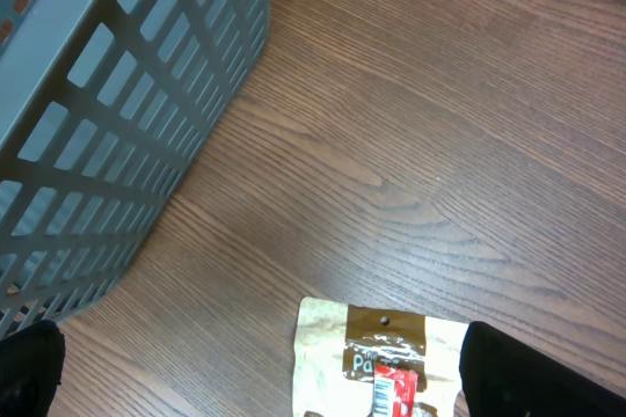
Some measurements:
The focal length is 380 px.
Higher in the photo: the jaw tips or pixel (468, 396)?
the jaw tips
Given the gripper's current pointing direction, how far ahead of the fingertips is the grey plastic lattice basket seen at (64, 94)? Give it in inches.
3.0in
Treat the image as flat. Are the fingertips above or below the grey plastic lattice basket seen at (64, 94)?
below
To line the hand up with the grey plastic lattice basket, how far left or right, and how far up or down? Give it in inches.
left by 2.9in / up by 1.9in
